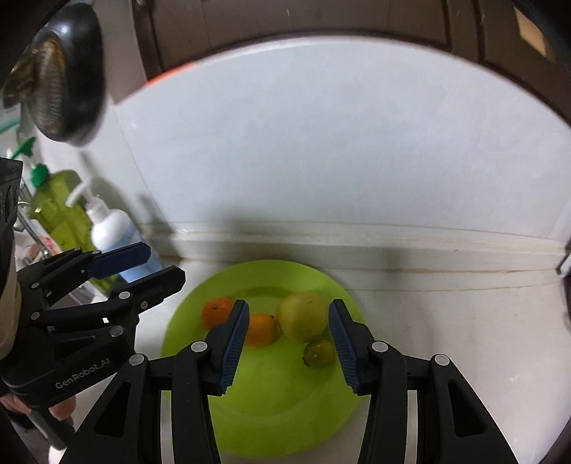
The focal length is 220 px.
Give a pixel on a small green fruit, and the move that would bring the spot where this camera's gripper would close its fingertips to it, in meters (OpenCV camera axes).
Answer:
[318, 352], offset (0.026, 0.060, 0.050)

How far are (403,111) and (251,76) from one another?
0.414 feet

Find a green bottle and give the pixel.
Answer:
(59, 211)

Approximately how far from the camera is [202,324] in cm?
23.0

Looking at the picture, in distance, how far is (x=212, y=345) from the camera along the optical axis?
79mm

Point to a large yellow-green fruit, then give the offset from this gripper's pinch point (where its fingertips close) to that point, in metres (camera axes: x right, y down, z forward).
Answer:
(303, 317), offset (0.013, 0.026, 0.056)

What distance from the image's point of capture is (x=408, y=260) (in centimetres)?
24.0

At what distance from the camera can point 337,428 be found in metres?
0.134

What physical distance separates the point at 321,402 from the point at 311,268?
148mm

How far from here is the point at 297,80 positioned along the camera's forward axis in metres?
0.137

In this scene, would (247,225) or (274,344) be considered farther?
(247,225)

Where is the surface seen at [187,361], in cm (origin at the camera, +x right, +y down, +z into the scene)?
(-3.6, 4.2, 6.5)

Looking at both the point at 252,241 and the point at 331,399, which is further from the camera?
the point at 252,241

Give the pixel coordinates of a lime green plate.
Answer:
(271, 421)

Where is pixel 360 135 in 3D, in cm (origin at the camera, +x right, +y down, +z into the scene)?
(6.1, -9.3, 16.3)

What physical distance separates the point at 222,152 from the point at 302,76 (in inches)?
4.16

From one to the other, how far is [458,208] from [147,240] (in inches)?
17.34

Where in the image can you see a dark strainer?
(68, 79)

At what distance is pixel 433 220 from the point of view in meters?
0.209

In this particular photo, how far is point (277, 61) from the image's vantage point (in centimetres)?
12.6

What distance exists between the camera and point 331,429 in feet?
0.441

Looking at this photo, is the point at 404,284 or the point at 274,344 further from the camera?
the point at 404,284
